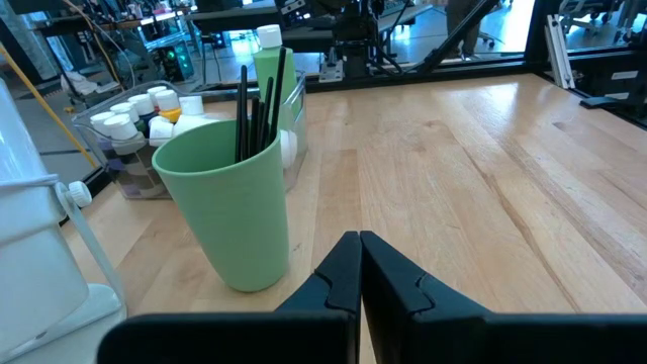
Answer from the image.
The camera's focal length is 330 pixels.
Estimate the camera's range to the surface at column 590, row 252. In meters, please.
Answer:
Somewhere near 0.266 m.
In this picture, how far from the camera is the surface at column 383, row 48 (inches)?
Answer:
Estimated at 31.4 in.
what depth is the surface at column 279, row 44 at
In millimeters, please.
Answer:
400 mm from the camera.
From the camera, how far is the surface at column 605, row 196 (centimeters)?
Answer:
Estimated at 32.3 cm.
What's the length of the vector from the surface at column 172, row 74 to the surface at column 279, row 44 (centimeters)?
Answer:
Straight line: 487.0 cm.
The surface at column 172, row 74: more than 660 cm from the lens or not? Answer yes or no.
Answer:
no
